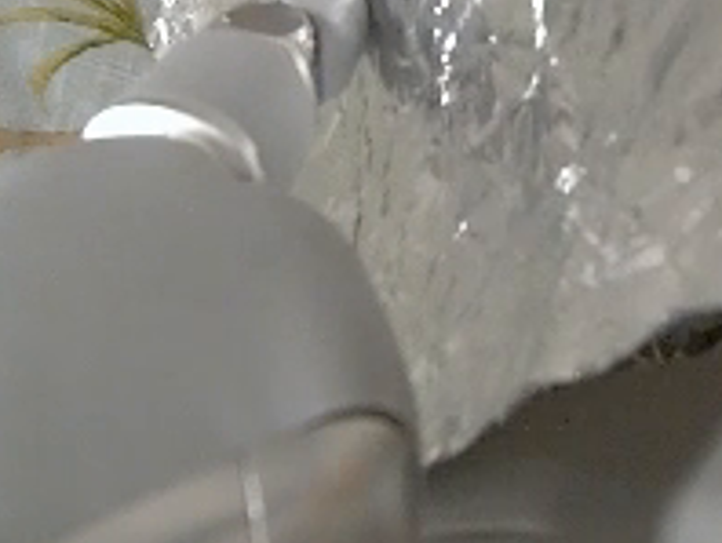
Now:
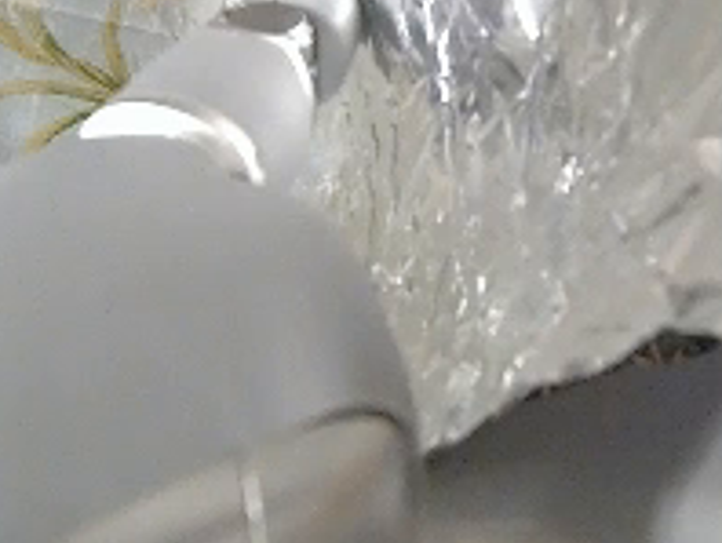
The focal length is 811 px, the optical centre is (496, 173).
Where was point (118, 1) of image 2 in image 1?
out of view
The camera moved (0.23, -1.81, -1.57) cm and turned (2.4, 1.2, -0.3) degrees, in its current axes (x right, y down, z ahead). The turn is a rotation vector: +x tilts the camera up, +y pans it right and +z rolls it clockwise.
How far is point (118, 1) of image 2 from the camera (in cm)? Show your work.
Same point in image 1: out of view, so can't triangulate
Estimated depth ≈ 51.9 cm
